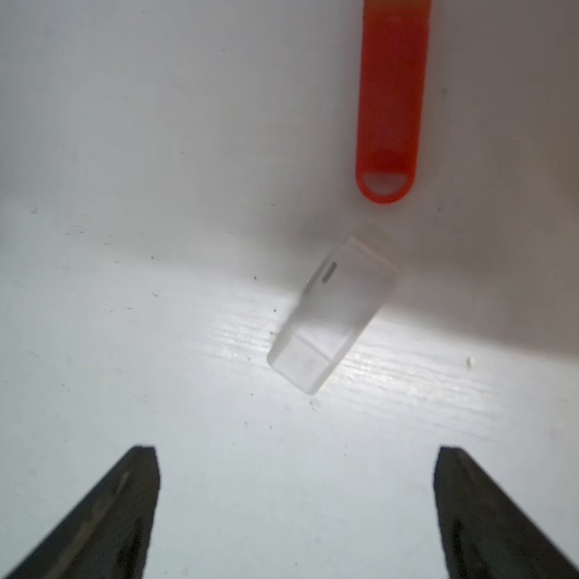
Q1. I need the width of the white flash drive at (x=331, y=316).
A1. 2.3 centimeters

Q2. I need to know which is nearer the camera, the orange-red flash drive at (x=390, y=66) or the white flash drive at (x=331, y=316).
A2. The orange-red flash drive

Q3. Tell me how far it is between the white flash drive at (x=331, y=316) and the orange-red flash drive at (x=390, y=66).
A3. 7.1 centimeters

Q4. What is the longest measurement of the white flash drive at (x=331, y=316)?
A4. 5.8 centimeters

